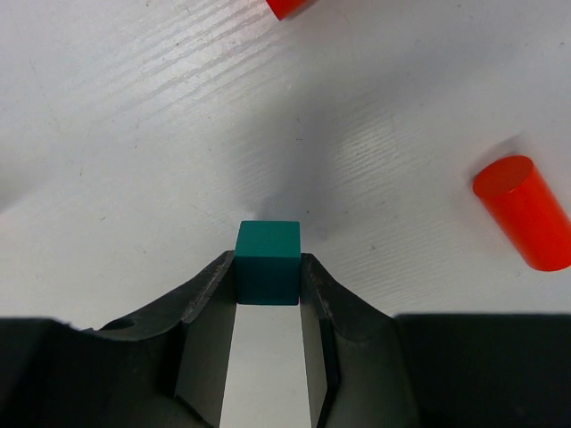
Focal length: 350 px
Can you tell how far the red cylinder is from the camera? No need to be exact. Reply in plain English.
140 millimeters, roughly.

Please check if the teal cube's width goes beyond 50 millimeters. Yes or no?
no

Determine the distance from the red cylinder near x=526, y=214 to the teal cube near x=268, y=266. No need to be exact. Reply in plain English.
Best guess: 106 millimeters.

i need the depth for the teal cube
No need to be exact. Reply in plain English.
Its depth is about 133 millimeters.

